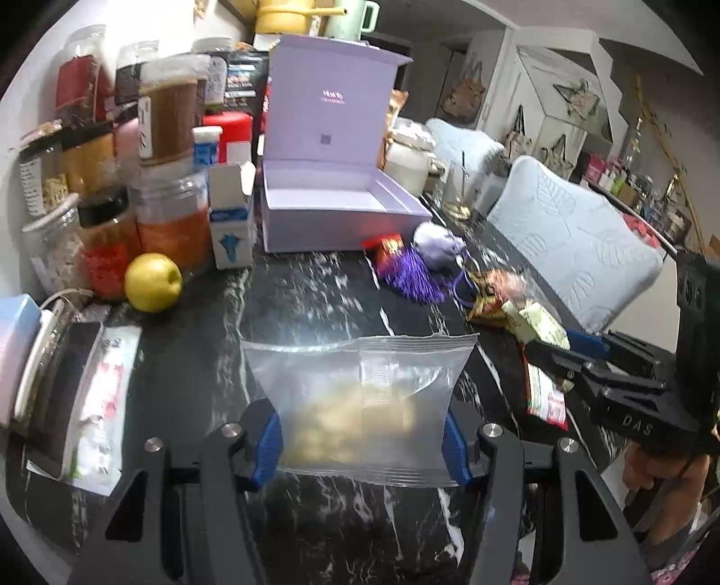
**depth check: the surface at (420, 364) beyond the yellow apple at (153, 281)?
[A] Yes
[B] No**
B

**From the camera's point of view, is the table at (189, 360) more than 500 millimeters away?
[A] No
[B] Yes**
A

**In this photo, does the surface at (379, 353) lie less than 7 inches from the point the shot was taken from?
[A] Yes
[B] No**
A

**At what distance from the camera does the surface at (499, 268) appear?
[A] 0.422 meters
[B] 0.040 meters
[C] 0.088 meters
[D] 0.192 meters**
A

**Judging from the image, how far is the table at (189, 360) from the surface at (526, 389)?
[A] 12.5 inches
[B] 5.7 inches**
A

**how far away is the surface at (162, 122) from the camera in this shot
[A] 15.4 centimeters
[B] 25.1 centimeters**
A

